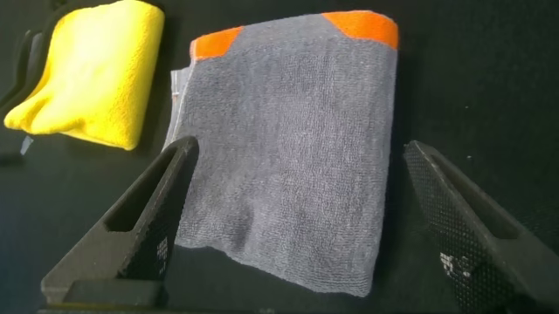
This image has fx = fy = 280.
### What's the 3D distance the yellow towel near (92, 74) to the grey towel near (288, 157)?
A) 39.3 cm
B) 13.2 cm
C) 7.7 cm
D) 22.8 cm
D

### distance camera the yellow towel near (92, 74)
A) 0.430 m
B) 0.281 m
B

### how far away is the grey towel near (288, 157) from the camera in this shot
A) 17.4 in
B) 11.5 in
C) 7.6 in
C

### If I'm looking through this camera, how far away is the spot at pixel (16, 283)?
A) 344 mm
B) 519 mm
A

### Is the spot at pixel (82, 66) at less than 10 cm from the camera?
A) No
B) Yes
A

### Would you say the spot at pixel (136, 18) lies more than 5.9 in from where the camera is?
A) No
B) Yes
B

